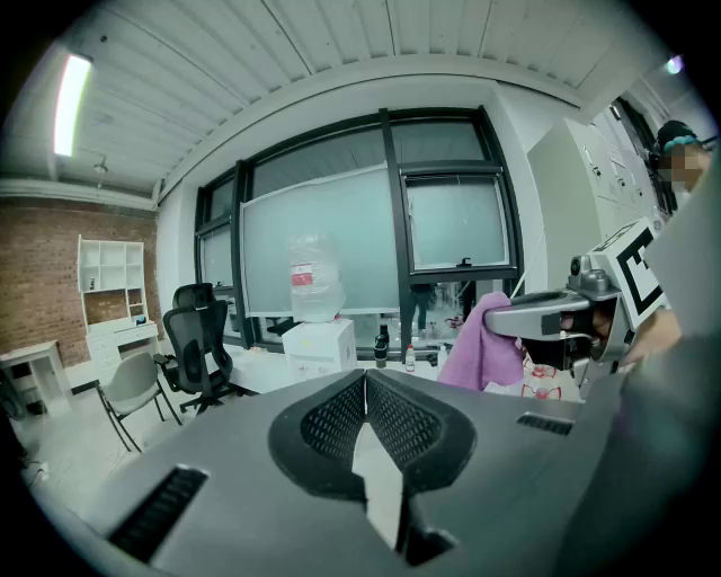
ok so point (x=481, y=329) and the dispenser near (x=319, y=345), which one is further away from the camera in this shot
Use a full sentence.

Out of point (x=481, y=329) and the dispenser near (x=319, y=345), the one further from the camera is the dispenser near (x=319, y=345).

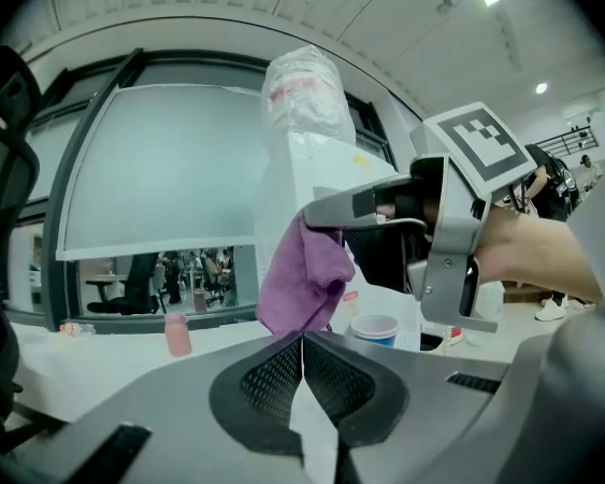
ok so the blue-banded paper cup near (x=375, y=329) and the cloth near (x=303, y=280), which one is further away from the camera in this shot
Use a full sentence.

Out of the blue-banded paper cup near (x=375, y=329) and the cloth near (x=303, y=280), the one further from the camera is the blue-banded paper cup.

